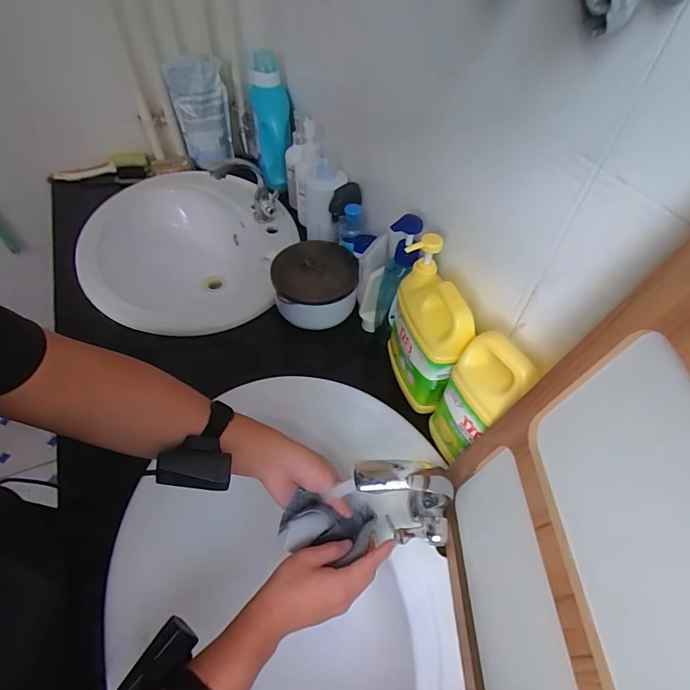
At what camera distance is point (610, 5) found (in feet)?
0.842

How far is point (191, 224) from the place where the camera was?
1060 mm

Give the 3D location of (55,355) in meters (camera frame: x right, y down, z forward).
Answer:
(-0.252, 0.009, 0.360)

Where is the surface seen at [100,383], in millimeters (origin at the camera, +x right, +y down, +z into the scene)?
(-224, 35, 380)

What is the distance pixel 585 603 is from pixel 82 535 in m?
0.542

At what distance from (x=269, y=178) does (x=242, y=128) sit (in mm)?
221

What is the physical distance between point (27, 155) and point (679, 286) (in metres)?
1.370

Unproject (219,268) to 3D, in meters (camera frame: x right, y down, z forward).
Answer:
(-0.316, -0.194, 1.048)

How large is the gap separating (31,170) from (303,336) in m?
0.904

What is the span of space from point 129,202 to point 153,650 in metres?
1.045

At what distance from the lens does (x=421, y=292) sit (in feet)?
1.875

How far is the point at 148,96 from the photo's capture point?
1.075 m

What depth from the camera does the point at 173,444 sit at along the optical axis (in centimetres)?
41.9

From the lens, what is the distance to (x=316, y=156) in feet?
2.848

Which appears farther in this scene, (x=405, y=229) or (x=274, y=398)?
(x=274, y=398)

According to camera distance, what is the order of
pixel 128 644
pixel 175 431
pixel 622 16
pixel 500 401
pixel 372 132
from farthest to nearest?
pixel 372 132 → pixel 128 644 → pixel 500 401 → pixel 175 431 → pixel 622 16

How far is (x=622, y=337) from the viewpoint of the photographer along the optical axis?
0.306 m

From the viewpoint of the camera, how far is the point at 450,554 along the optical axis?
53.0cm

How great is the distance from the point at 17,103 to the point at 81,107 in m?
0.138

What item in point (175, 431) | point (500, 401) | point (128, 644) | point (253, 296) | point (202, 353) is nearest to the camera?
point (175, 431)

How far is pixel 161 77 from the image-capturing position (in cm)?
102.5

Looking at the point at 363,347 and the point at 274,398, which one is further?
the point at 363,347

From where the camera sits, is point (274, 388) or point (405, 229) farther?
point (274, 388)
